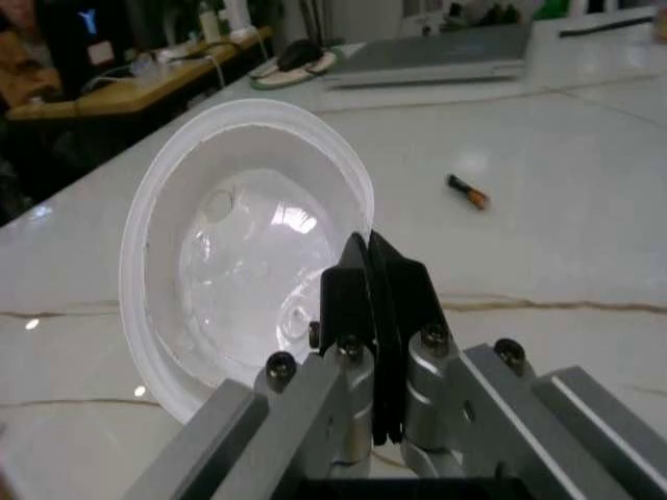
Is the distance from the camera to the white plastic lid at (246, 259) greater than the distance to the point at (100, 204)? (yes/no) no
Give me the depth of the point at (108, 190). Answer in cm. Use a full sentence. The estimated depth of the point at (108, 190) from the camera is 49.3cm.
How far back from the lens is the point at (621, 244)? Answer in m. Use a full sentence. From the lens, the point at (621, 244) is about 0.214m away.
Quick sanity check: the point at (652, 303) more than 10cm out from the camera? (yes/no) yes
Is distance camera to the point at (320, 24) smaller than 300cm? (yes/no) yes
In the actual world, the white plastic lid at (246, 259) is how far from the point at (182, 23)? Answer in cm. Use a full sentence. As the crow flies, the white plastic lid at (246, 259) to the point at (182, 23) is 268.7cm.
